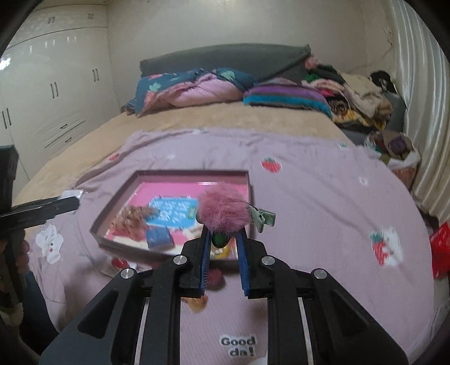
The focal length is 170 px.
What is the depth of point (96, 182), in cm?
44.0
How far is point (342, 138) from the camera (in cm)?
63.2
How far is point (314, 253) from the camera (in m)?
0.239
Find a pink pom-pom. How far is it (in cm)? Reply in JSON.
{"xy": [224, 212], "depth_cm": 11.1}
